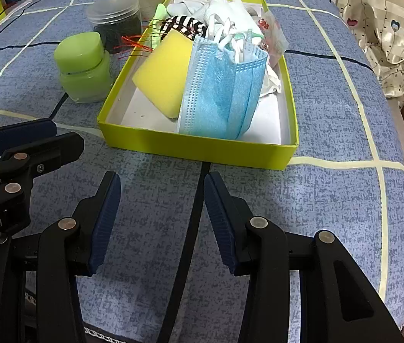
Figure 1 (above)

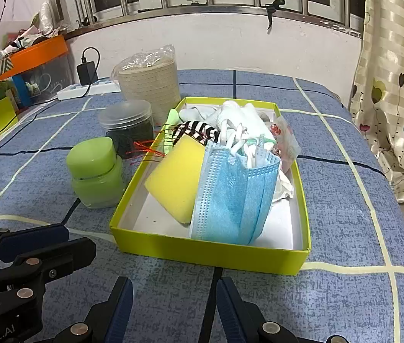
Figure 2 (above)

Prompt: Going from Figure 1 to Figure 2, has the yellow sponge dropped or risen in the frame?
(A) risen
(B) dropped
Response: B

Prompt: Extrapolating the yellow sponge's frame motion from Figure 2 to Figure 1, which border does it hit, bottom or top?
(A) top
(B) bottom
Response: A

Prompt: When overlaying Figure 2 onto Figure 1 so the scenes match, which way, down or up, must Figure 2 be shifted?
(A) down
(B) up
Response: B

